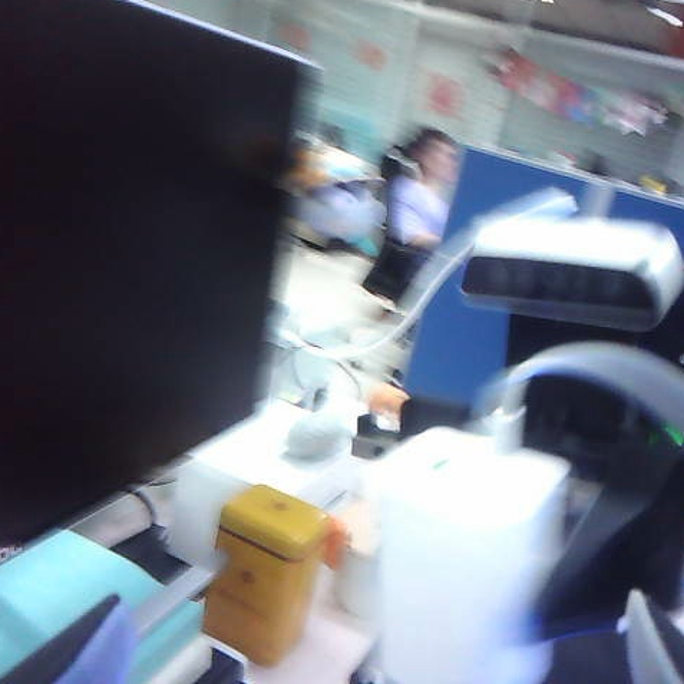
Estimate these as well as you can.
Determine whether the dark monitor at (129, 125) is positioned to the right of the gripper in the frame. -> No
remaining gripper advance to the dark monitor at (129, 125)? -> Estimated 31.2 centimeters.
